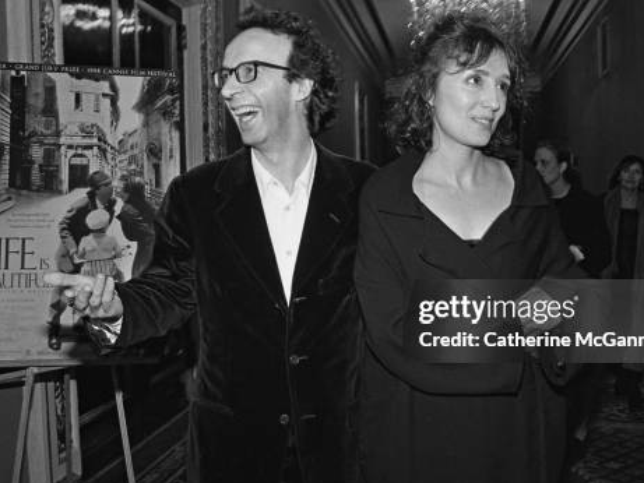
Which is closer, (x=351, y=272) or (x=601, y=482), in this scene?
(x=351, y=272)

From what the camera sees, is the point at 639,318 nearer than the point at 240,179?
No

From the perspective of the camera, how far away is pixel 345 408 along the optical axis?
1504 mm

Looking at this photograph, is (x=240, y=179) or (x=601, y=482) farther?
(x=601, y=482)

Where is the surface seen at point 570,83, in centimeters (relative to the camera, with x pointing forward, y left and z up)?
(1285, -454, 290)

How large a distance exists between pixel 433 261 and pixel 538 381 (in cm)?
28

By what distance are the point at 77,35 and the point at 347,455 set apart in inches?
98.9

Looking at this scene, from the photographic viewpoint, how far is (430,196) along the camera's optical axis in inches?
52.0

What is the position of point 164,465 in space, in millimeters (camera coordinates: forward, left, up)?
(3387, 752, -1069)

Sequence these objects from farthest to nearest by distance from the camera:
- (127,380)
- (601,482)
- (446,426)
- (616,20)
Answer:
(616,20) → (127,380) → (601,482) → (446,426)

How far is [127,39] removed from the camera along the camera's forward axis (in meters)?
3.79

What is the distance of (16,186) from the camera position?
87.3 inches

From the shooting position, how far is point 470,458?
48.4 inches

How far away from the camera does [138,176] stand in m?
2.40

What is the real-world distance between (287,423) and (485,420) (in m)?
0.43

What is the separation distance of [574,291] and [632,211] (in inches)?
143

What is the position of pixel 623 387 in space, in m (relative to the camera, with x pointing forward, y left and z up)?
(4.24, -1.81, -0.88)

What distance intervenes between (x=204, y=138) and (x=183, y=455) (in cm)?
204

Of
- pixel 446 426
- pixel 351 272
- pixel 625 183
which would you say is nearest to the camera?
pixel 446 426

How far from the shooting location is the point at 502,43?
1313 millimetres

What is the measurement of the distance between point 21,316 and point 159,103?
833 millimetres

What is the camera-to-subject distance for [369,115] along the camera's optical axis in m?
13.9

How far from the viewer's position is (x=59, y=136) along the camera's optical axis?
90.2 inches
